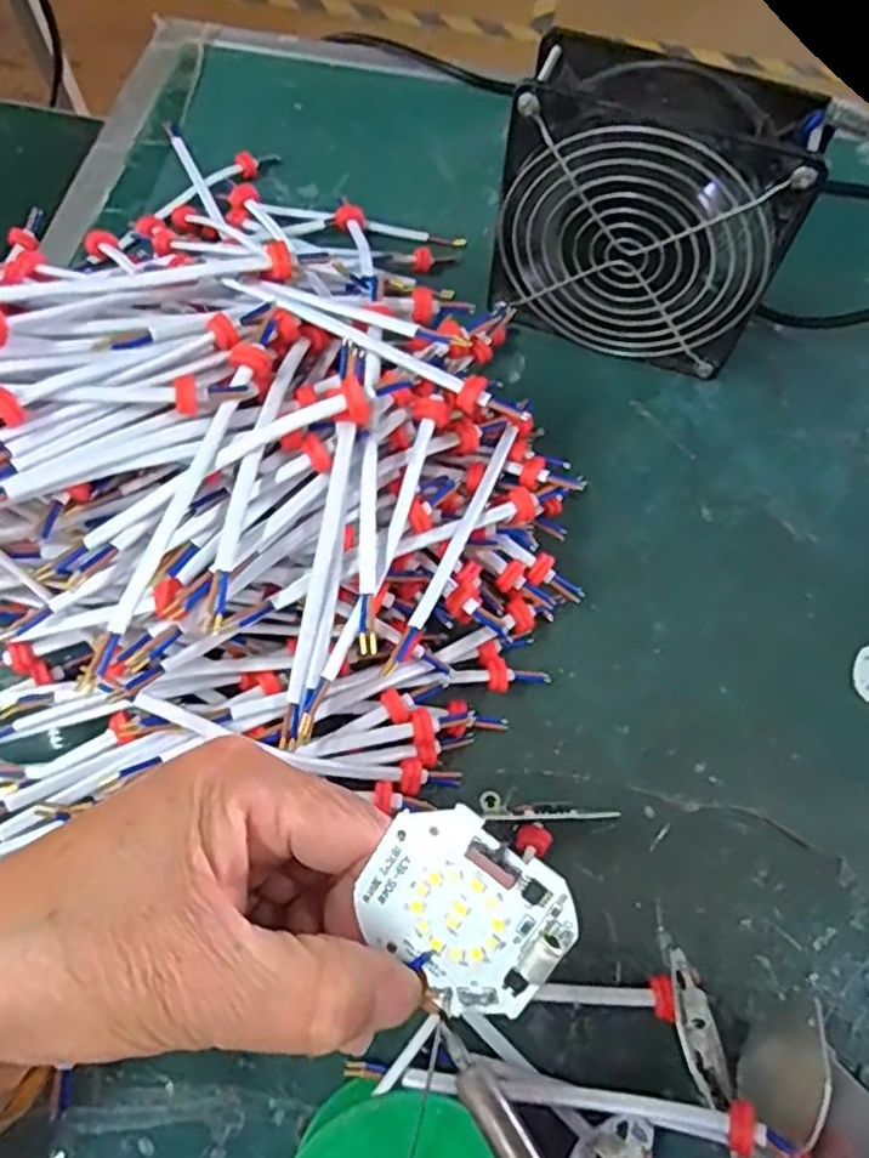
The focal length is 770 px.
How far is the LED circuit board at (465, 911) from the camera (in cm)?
17.7
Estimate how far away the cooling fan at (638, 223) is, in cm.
34.2
